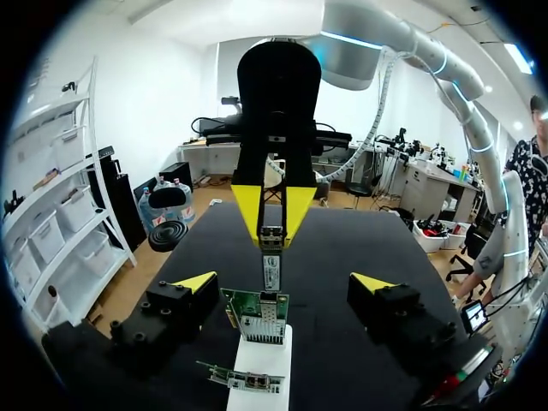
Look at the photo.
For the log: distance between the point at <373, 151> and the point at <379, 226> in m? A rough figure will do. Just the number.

2.1

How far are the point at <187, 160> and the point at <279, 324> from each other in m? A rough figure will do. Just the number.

3.1

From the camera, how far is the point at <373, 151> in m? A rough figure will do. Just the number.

2.2

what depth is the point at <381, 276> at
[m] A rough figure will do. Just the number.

0.3

